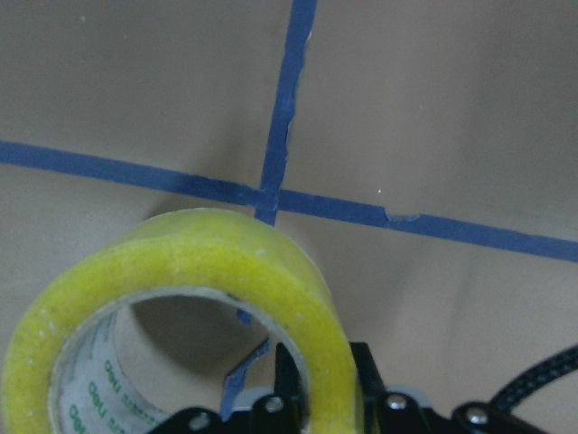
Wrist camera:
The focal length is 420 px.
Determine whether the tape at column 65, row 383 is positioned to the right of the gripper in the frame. No
